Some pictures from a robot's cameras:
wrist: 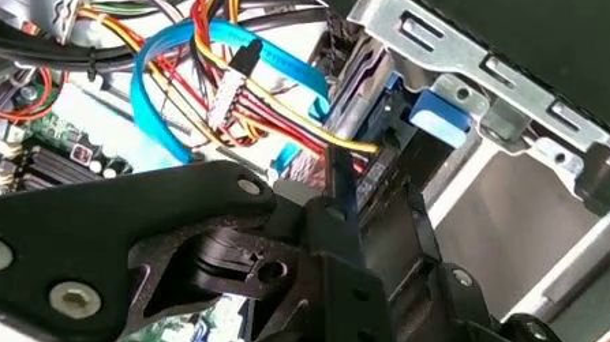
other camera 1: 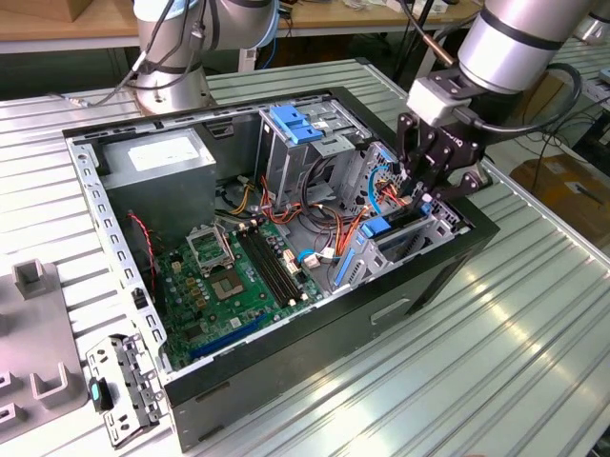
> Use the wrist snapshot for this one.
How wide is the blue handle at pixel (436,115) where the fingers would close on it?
1.0 cm
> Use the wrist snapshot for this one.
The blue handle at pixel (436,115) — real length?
1.7 cm
